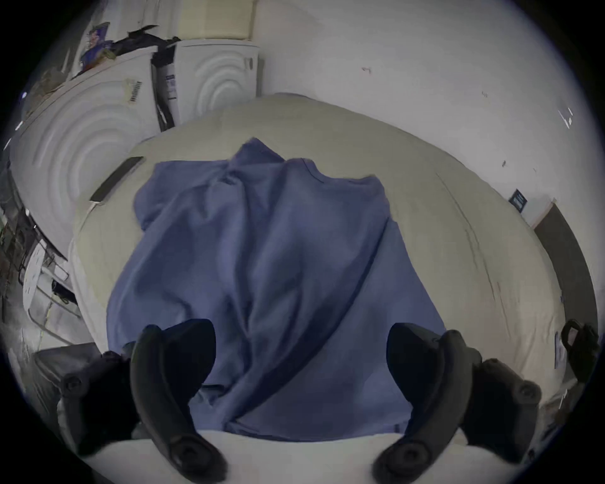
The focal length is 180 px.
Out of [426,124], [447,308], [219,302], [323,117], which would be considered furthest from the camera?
[426,124]

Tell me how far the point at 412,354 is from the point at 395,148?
1.842 feet

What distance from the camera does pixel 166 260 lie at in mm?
144

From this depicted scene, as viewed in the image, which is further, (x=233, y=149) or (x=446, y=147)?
(x=446, y=147)

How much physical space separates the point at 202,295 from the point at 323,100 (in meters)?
1.120

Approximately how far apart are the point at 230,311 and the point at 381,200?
0.236m

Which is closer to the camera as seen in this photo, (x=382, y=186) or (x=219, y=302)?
(x=219, y=302)

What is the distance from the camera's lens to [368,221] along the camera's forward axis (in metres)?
0.206

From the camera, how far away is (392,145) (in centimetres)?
46.0

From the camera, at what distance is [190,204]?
183mm

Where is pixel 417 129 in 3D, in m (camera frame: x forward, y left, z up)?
(0.716, -0.624, 0.618)

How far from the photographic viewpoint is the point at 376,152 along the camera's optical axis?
1.249 ft

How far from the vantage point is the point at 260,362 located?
0.115m

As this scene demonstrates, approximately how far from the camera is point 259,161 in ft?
0.793

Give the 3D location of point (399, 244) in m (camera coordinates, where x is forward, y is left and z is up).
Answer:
(0.202, -0.119, -0.001)

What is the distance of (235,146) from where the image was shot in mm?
307

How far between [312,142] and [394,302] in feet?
1.151

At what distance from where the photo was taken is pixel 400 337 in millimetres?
76

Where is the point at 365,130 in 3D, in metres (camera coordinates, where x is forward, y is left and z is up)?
(0.499, -0.207, 0.375)

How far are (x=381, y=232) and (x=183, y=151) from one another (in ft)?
1.289

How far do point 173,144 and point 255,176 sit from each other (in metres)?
0.293

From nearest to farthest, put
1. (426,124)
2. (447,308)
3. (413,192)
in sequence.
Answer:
(447,308), (413,192), (426,124)

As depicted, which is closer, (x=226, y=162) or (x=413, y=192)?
(x=226, y=162)
